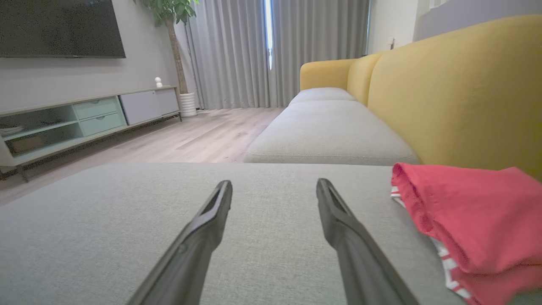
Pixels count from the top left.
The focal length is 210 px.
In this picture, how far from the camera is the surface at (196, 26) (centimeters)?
346.1 centimeters

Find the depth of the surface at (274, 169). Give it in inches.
17.7 inches

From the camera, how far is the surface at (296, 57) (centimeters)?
331.6 centimeters

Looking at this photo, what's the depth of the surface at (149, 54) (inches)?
110.7 inches

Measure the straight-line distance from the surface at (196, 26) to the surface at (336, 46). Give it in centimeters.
234.1 centimeters

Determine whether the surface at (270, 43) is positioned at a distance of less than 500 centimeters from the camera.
yes

